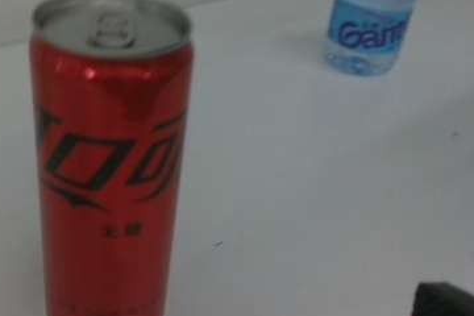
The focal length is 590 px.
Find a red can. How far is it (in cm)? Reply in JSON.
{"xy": [109, 46], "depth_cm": 18.4}
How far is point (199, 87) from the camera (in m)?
0.474
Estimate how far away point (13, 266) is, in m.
0.311
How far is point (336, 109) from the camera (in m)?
0.459
